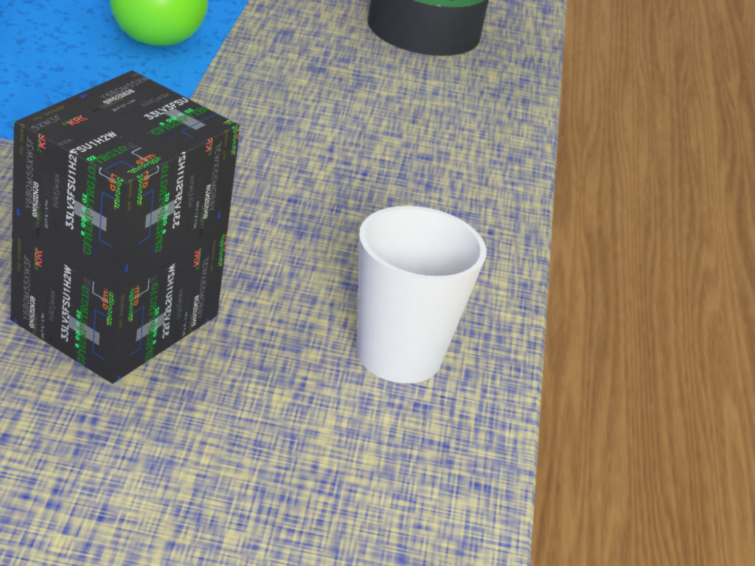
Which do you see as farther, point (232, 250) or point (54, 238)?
point (232, 250)

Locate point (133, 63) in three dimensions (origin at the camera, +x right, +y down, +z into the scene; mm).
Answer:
(-168, -151, 1013)

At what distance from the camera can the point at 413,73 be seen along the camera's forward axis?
1069 millimetres

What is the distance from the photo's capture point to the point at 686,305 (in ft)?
7.862

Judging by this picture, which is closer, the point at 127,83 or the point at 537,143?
the point at 127,83

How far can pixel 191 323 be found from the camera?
2.556 ft

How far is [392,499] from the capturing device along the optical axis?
70.6 cm

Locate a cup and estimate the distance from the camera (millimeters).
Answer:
(411, 303), 739 millimeters

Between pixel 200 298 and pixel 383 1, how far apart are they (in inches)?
15.61

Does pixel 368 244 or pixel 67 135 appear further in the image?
pixel 368 244

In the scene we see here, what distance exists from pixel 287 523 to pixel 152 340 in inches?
5.17

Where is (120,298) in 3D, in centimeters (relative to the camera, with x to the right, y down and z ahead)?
(-12.4, 0.7, 71.1)

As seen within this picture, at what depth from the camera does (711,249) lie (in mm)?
2549

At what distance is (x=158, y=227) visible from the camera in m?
0.710

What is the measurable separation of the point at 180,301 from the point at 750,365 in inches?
66.03

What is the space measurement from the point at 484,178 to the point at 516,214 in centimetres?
4.3

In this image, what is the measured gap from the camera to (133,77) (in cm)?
75.2

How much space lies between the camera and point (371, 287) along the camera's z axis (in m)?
0.748
